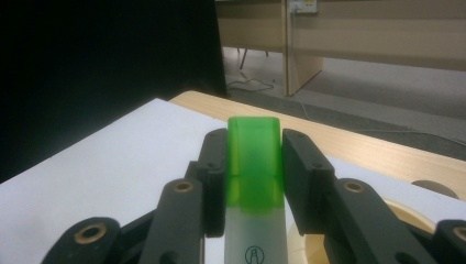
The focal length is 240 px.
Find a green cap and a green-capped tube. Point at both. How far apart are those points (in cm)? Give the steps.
Green cap: at (254, 178), depth ≈ 9.1 cm
Green-capped tube: at (254, 228), depth ≈ 8.6 cm
Difference in the image plane ≈ 1.7 cm
Depth difference = 9.1 - 8.6 = 0.5 cm
Total distance = √(difference in the image plane² + depth difference²) = √(1.7² + 0.5²) = 1.8 cm
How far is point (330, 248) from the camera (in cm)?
7.0
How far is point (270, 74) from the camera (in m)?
2.158
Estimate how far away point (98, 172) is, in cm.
38.5
